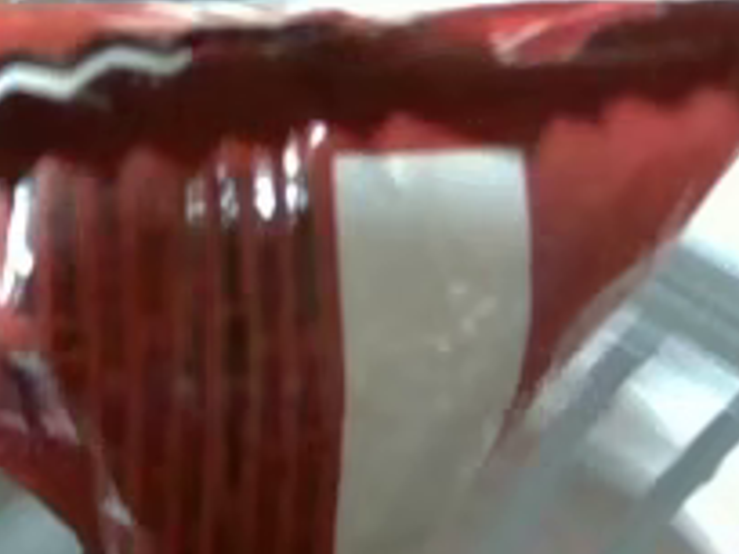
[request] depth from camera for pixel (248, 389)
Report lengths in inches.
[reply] about 2.6 in
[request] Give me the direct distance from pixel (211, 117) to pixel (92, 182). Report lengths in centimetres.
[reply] about 0.8 cm
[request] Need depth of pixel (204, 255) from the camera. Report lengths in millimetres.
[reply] about 65 mm
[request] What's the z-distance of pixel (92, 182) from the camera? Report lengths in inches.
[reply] about 2.5 in
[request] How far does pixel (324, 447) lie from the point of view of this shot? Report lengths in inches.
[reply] about 2.7 in
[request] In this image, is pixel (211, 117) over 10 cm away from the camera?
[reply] no
